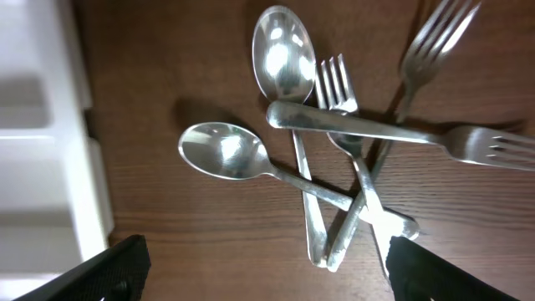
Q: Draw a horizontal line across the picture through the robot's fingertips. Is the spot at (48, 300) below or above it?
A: below
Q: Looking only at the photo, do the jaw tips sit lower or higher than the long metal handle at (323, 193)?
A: lower
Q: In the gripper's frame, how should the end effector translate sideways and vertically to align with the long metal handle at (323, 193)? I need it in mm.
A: right by 45, then down by 47
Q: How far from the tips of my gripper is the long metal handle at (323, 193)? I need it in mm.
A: 124
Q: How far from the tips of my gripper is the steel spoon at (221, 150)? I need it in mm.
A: 113
